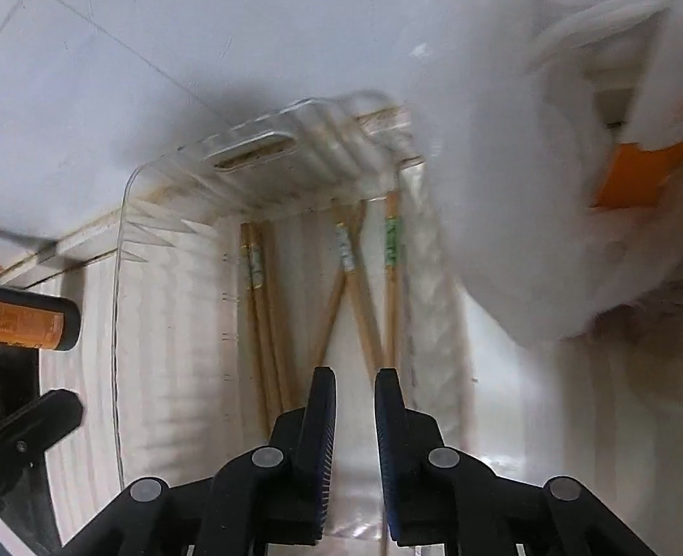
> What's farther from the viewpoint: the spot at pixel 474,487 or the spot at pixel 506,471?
Farther: the spot at pixel 506,471
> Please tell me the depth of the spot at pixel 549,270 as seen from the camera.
Its depth is about 118 mm.
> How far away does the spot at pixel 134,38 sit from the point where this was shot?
Looks like 141 mm.
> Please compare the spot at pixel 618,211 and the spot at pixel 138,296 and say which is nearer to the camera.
Should be the spot at pixel 618,211.
